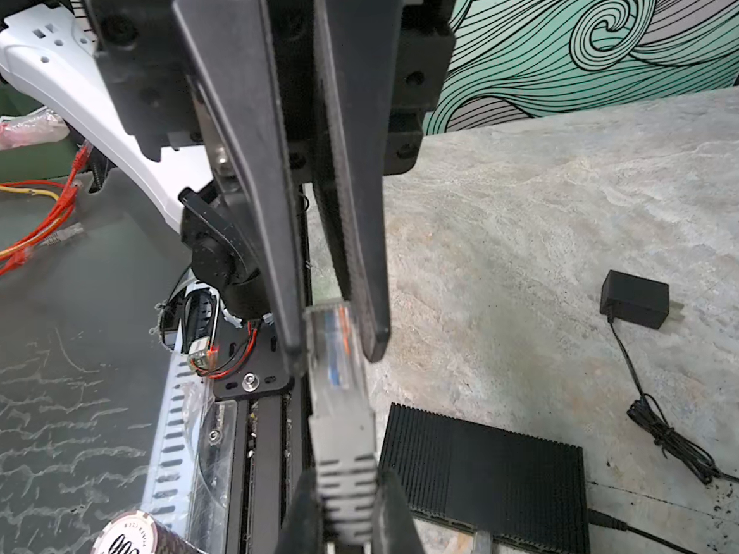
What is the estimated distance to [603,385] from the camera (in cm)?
37.9

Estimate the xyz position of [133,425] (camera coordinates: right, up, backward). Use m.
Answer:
(-0.208, -0.122, -0.374)

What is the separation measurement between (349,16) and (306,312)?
0.062 metres

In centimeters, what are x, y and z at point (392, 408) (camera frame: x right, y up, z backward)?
(1.8, -9.6, -34.6)

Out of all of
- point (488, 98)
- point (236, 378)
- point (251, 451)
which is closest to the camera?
point (251, 451)

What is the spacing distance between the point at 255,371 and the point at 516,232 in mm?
316

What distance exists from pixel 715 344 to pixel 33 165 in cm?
84.4

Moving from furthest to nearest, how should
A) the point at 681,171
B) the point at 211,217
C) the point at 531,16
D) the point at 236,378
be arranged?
the point at 531,16 > the point at 681,171 > the point at 236,378 > the point at 211,217

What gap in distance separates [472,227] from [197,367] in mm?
328

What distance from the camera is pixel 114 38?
97mm

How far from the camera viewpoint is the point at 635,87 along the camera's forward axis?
0.685m

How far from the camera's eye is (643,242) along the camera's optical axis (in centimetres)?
47.4

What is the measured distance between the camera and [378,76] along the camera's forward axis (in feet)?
0.303

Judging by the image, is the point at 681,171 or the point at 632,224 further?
the point at 681,171

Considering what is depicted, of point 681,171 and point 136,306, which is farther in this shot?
point 681,171

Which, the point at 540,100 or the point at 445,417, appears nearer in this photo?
the point at 445,417

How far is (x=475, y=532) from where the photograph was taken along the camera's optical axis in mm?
305

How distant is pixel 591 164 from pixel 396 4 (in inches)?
21.58

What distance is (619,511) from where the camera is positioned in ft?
1.054

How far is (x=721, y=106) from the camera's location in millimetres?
623

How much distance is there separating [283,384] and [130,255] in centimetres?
27.2

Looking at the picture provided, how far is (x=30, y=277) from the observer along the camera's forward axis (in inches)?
19.48

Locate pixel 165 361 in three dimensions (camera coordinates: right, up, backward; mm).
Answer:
(-199, -76, -412)
